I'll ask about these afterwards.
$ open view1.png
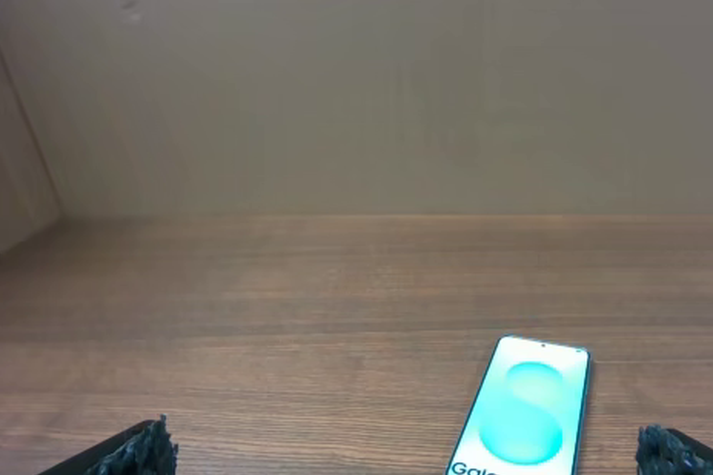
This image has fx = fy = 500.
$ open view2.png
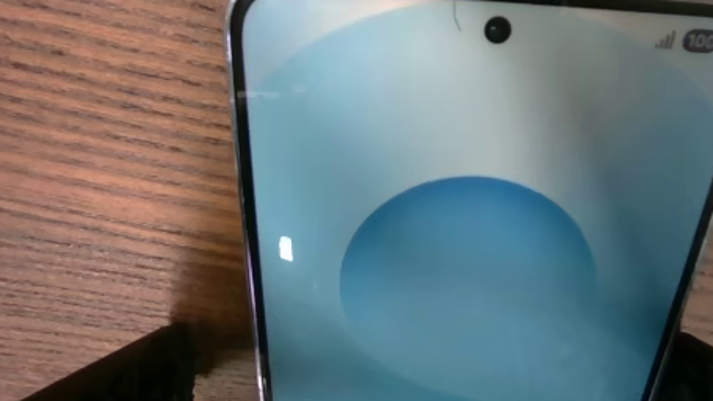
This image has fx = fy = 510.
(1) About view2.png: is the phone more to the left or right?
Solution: Right.
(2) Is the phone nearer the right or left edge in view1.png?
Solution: Right.
